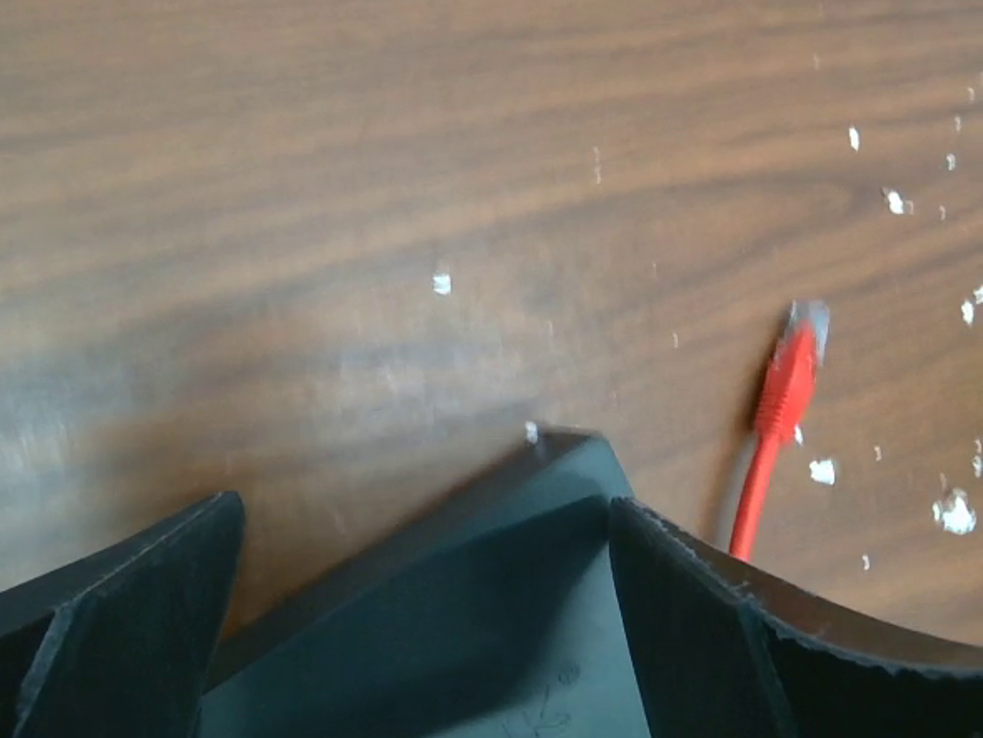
Viewing this photo upside down, on which side of the switch located at (466,665) does the loose red plug located at (783,373) appear: left or right? Answer: left
Which of the switch located at (466,665) or the loose red plug located at (783,373) leaves more empty space between itself and the bottom of the image? Answer: the loose red plug
Suppose the camera were aimed squarely at the switch located at (466,665). Which way, right or left, should it pan to center the loose red plug located at (783,373)? Answer: right
If you read the image row by row starting at the top edge, which of the switch located at (466,665) or the loose red plug located at (783,373) comes up first? Answer: the loose red plug
